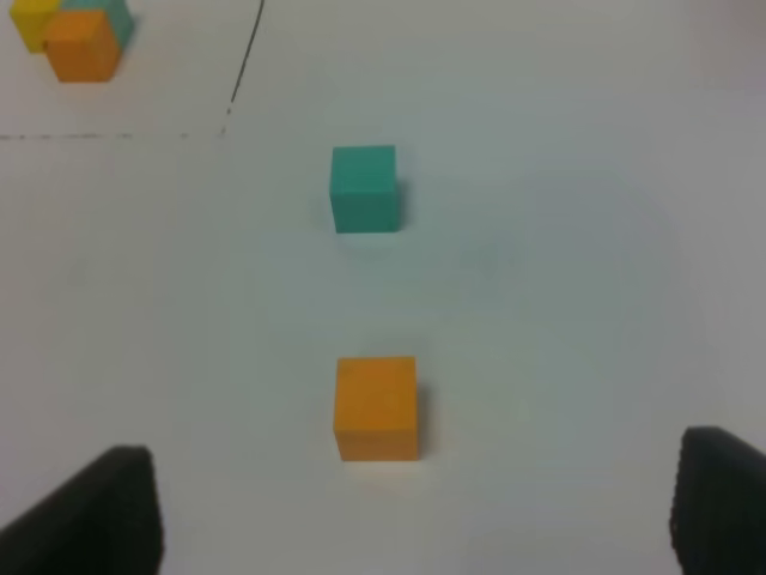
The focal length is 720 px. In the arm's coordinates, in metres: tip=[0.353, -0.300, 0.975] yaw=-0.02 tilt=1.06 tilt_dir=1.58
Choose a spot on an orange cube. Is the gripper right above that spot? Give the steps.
Orange cube: pixel (375, 407)
Spot straight below the gripper: below the picture
Gap right in the picture ≈ -0.016 m
Gap up in the picture ≈ 0.123 m
Picture right, in the arm's axes = (cos(yaw), sin(yaw)) = (cos(-0.02), sin(-0.02)) = (1.000, -0.020)
Picture up, in the arm's axes = (-sin(yaw), cos(yaw)) = (0.020, 1.000)
Move = gap right × picture right + gap up × picture up = -0.016 × (1.000, -0.020) + 0.123 × (0.020, 1.000) = (-0.014, 0.123) m
Goal = tip + move = (0.353, -0.300) + (-0.014, 0.123) = (0.339, -0.177) m
Distance to move = √((-0.014)² + 0.123²) = 0.124 m
Lined up (within 0.02 m)? 0.124 ≥ 0.02, so no
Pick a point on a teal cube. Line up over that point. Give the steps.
Teal cube: pixel (365, 189)
Spot straight below the gripper: below the picture
Gap right in the picture ≈ -0.022 m
Gap up in the picture ≈ 0.273 m
Picture right, in the arm's axes = (cos(yaw), sin(yaw)) = (cos(-0.02), sin(-0.02)) = (1.000, -0.020)
Picture up, in the arm's axes = (-sin(yaw), cos(yaw)) = (0.020, 1.000)
Move = gap right × picture right + gap up × picture up = -0.022 × (1.000, -0.020) + 0.273 × (0.020, 1.000) = (-0.017, 0.273) m
Goal = tip + move = (0.353, -0.300) + (-0.017, 0.273) = (0.336, -0.027) m
Distance to move = √((-0.017)² + 0.273²) = 0.274 m
Lined up to begin with (within 0.02 m)? 0.274 ≥ 0.02, so no
